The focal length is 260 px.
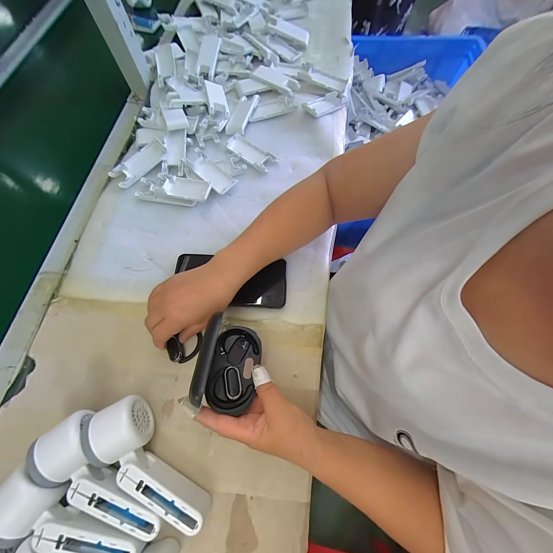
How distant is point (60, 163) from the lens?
72.1 centimetres

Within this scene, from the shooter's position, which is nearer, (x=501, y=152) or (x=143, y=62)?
(x=501, y=152)

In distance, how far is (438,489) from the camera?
10.48 inches

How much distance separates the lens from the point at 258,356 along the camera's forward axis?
30.8cm

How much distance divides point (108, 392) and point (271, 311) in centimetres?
23.7

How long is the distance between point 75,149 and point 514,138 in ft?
2.997

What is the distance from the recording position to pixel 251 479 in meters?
0.305

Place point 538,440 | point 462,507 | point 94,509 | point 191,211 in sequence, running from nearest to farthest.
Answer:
point 538,440
point 462,507
point 94,509
point 191,211

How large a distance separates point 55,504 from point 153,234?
34.8 centimetres

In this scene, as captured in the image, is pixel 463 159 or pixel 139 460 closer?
pixel 463 159

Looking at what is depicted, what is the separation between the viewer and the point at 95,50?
0.491 meters

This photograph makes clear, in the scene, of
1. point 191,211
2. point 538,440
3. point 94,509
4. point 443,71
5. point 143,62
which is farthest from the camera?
point 443,71

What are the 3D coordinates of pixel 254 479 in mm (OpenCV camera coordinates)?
(-26, 243, 306)

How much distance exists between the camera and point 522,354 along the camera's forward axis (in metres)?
0.160

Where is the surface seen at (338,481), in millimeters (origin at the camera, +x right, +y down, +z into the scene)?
(64, 212, 264)

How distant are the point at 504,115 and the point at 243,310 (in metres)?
0.328

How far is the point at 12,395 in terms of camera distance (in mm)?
330

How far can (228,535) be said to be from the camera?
0.938 feet

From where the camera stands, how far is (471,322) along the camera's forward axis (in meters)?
0.188

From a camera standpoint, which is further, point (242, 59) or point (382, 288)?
point (242, 59)

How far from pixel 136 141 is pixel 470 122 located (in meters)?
0.517

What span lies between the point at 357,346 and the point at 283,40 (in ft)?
2.230

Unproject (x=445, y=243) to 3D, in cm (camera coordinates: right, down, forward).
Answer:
(14.1, -2.8, 21.4)
